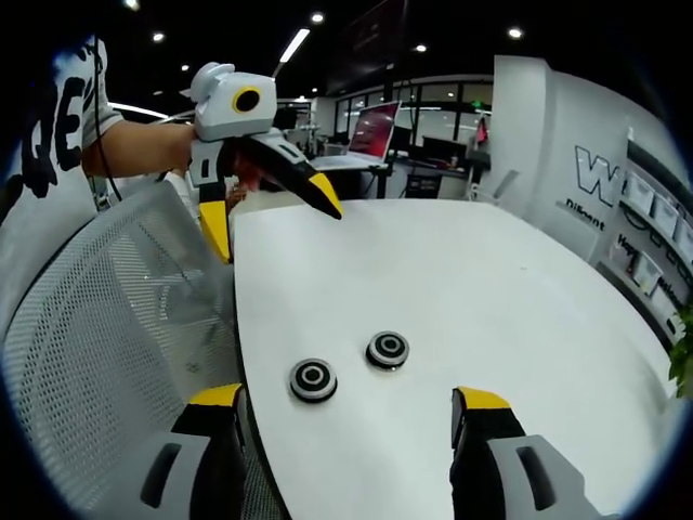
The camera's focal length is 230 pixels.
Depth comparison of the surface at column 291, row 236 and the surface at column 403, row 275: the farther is the surface at column 291, row 236.
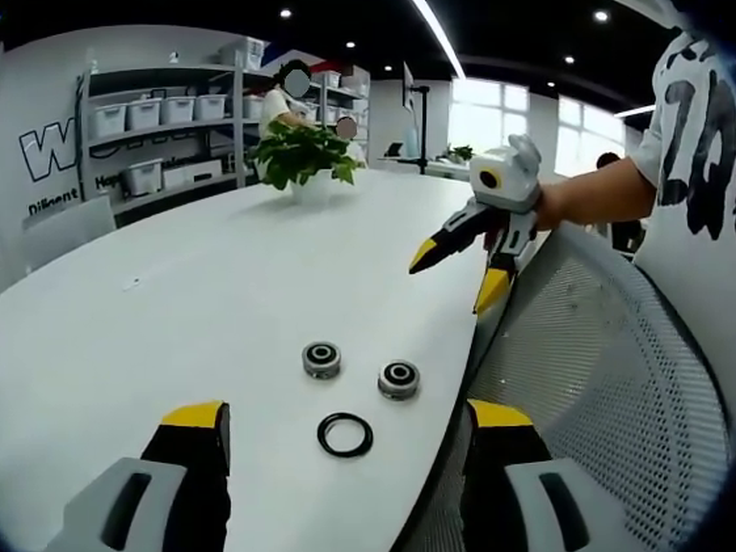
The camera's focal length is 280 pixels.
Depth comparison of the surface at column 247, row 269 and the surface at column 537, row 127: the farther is the surface at column 537, row 127.
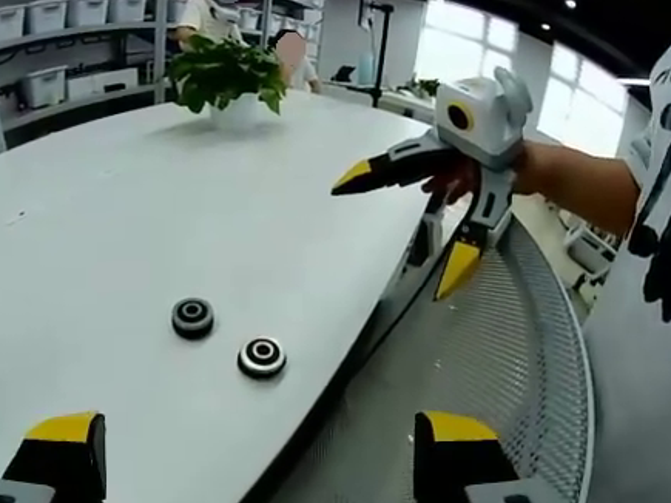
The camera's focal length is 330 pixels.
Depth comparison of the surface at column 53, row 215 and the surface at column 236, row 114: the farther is the surface at column 236, row 114.
